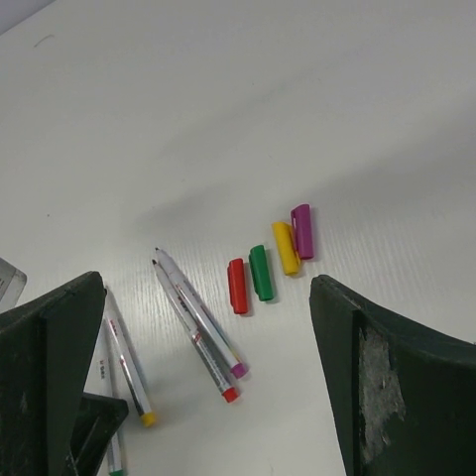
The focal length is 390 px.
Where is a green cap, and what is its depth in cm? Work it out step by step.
Pixel: (259, 267)
Edge pixels: (255, 245), (265, 300)
Size in the image = sqrt((265 - 255)^2 + (300 - 245)^2) = 56 px
Actual size ≈ 4.2 cm
Distance = focal length * actual size / size in the image = 390 * 4.2 / 56 = 29.2 cm
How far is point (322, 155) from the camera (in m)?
0.313
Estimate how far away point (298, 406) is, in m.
0.264
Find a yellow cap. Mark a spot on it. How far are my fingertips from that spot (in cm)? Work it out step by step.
Where the fingertips would meet: at (213, 279), depth ≈ 14.9 cm
Yellow cap: at (284, 232), depth ≈ 29.7 cm
Ahead = object depth - fingertip depth = 29.7 - 14.9 = 14.8 cm
Right of the fingertips ≈ 5.0 cm
Down from the fingertips ≈ -1.9 cm
Distance = sqrt(ahead^2 + right^2 + down^2) = sqrt(14.8^2 + 5.0^2 + (-1.9)^2) = 15.7 cm
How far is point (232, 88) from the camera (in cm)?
37.1
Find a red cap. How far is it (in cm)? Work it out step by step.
Pixel: (235, 268)
Edge pixels: (234, 260), (240, 313)
Size in the image = sqrt((240 - 234)^2 + (313 - 260)^2) = 53 px
Actual size ≈ 4.1 cm
Distance = focal length * actual size / size in the image = 390 * 4.1 / 53 = 30.2 cm
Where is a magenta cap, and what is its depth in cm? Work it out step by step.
Pixel: (300, 213)
Edge pixels: (299, 205), (304, 259)
Size in the image = sqrt((304 - 299)^2 + (259 - 205)^2) = 54 px
Actual size ≈ 4.1 cm
Distance = focal length * actual size / size in the image = 390 * 4.1 / 54 = 29.6 cm
